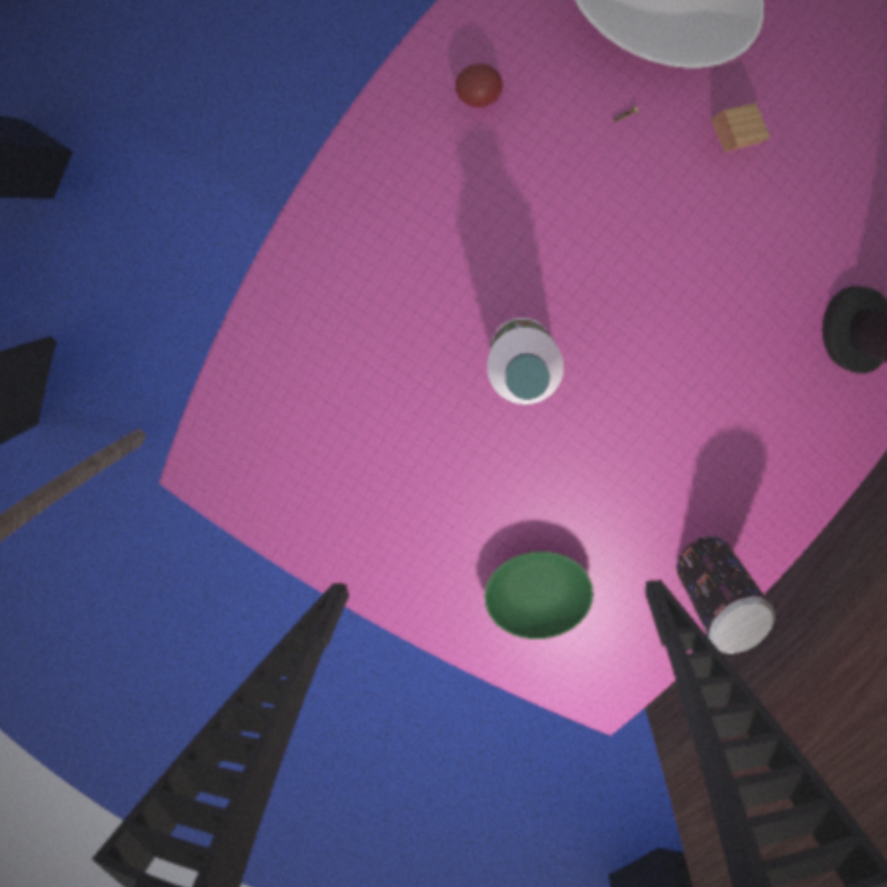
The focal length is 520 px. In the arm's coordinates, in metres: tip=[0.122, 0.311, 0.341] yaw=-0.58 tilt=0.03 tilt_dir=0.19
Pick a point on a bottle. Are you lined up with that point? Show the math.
Bottle: pixel (524, 362)
Going straight down, the gripper lands at: (501, 374)
Gap right in the image ~ 0.016 m
Gap up in the image ~ 0.033 m
Image right, in the arm's axes = (cos(yaw), sin(yaw)) = (cos(-0.58), sin(-0.58)) = (0.836, -0.548)
Image up, in the arm's axes = (-sin(yaw), cos(yaw)) = (0.548, 0.836)
Move = gap right * image right + gap up * image up = 0.016 * (0.836, -0.548) + 0.033 * (0.548, 0.836) = (0.031, 0.019) m
Target = tip + move = (0.122, 0.311) + (0.031, 0.019) = (0.153, 0.330) m
Distance to move = sqrt(0.031**2 + 0.019**2) = 0.036 m
Lined up (within 0.02 m)? 0.036 >= 0.02, so no
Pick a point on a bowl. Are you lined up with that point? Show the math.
Bowl: pixel (538, 595)
Going straight down, the gripper lands at: (501, 374)
Gap right in the image ~ 0.032 m
Gap up in the image ~ -0.239 m
Image right, in the arm's axes = (cos(yaw), sin(yaw)) = (cos(-0.58), sin(-0.58)) = (0.836, -0.548)
Image up, in the arm's axes = (-sin(yaw), cos(yaw)) = (0.548, 0.836)
Move = gap right * image right + gap up * image up = 0.032 * (0.836, -0.548) + (-0.239) * (0.548, 0.836) = (-0.104, -0.217) m
Target = tip + move = (0.122, 0.311) + (-0.104, -0.217) = (0.018, 0.094) m
Distance to move = sqrt((-0.104)**2 + (-0.217)**2) = 0.241 m
Lined up (within 0.02 m)? 0.241 >= 0.02, so no
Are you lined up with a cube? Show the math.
Cube: pixel (740, 126)
Going straight down, the gripper lands at: (501, 374)
Gap right in the image ~ 0.207 m
Gap up in the image ~ 0.229 m
Image right, in the arm's axes = (cos(yaw), sin(yaw)) = (cos(-0.58), sin(-0.58)) = (0.836, -0.548)
Image up, in the arm's axes = (-sin(yaw), cos(yaw)) = (0.548, 0.836)
Move = gap right * image right + gap up * image up = 0.207 * (0.836, -0.548) + 0.229 * (0.548, 0.836) = (0.299, 0.078) m
Target = tip + move = (0.122, 0.311) + (0.299, 0.078) = (0.421, 0.389) m
Distance to move = sqrt(0.299**2 + 0.078**2) = 0.309 m
Lined up (within 0.02 m)? 0.309 >= 0.02, so no
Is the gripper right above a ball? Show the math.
Ball: pixel (479, 85)
Going straight down, the gripper lands at: (501, 374)
Gap right in the image ~ -0.012 m
Gap up in the image ~ 0.249 m
Image right, in the arm's axes = (cos(yaw), sin(yaw)) = (cos(-0.58), sin(-0.58)) = (0.836, -0.548)
Image up, in the arm's axes = (-sin(yaw), cos(yaw)) = (0.548, 0.836)
Move = gap right * image right + gap up * image up = -0.012 * (0.836, -0.548) + 0.249 * (0.548, 0.836) = (0.126, 0.215) m
Target = tip + move = (0.122, 0.311) + (0.126, 0.215) = (0.248, 0.526) m
Distance to move = sqrt(0.126**2 + 0.215**2) = 0.249 m
Lined up (within 0.02 m)? 0.249 >= 0.02, so no
